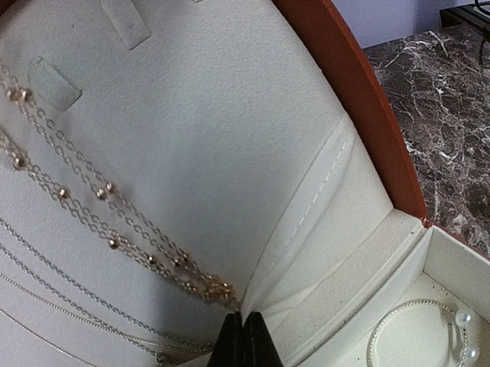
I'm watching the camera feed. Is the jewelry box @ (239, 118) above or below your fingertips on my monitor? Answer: The jewelry box @ (239, 118) appears above the fingertips in the image.
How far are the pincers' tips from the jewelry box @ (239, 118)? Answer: 8 centimetres from the fingertips.
